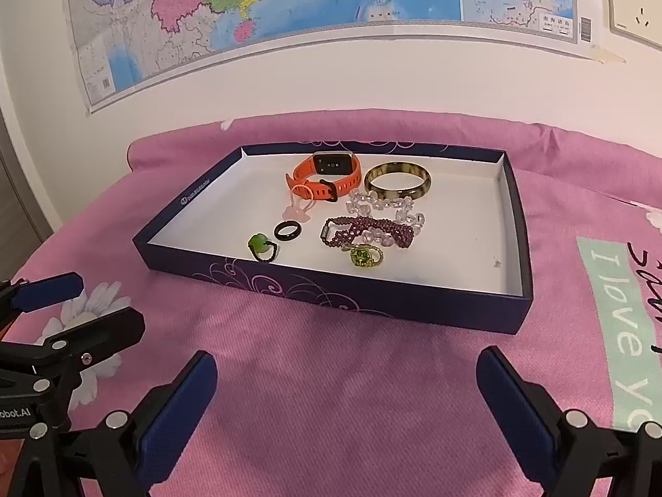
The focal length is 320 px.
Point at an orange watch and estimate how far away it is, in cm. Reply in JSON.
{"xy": [344, 165], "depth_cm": 31.0}
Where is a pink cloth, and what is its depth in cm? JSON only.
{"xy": [347, 448], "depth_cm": 13.1}
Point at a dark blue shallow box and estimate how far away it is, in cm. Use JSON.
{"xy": [466, 273], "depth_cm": 20.2}
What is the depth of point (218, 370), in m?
0.171
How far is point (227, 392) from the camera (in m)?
0.159
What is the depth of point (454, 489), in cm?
10.8
